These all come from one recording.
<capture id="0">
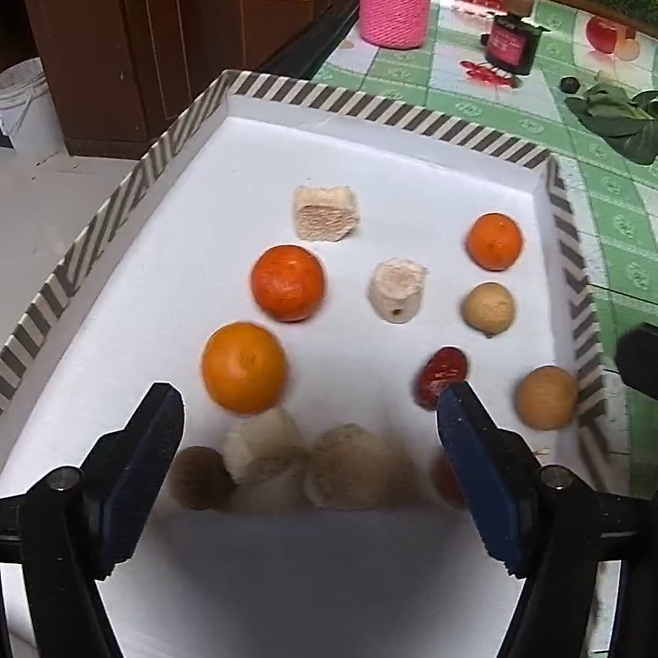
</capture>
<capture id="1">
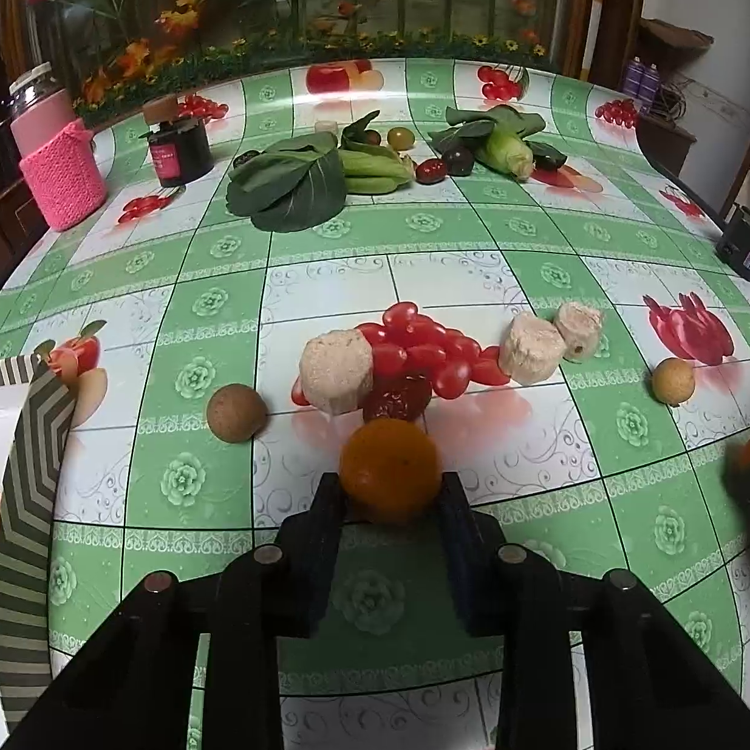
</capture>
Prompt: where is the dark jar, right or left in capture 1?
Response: Left

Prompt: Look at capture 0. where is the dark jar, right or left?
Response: Right

